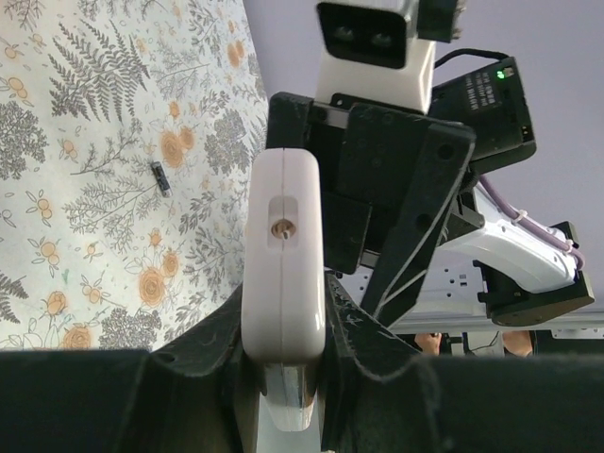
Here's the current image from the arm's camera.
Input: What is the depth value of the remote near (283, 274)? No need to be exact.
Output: 3in
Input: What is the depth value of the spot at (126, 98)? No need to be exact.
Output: 17in
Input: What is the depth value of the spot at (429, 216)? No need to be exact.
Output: 7in
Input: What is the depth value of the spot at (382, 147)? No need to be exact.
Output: 8in
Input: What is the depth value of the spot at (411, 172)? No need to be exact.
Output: 8in
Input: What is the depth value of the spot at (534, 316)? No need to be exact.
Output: 19in
